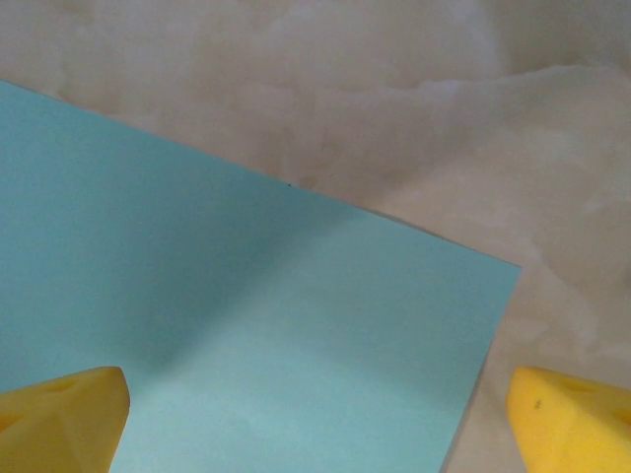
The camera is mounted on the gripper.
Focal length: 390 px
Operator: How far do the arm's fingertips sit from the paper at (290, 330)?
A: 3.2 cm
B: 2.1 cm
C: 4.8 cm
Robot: B
